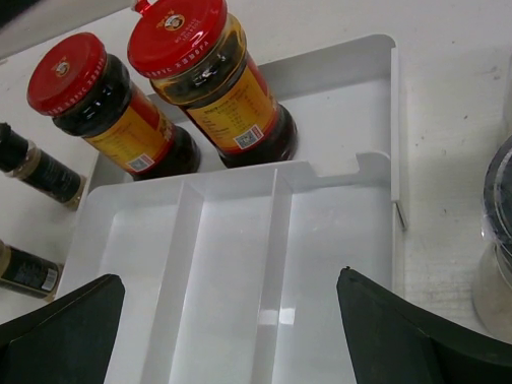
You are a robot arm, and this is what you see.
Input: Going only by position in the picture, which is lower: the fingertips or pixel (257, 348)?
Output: Pixel (257, 348).
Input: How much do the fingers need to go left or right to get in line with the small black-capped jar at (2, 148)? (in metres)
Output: Left: 0.202 metres.
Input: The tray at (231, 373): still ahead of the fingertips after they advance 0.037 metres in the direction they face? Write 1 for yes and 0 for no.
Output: 0
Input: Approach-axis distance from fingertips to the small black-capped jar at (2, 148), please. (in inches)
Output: 7.7 inches.
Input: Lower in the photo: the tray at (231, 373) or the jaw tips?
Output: The tray at (231, 373).
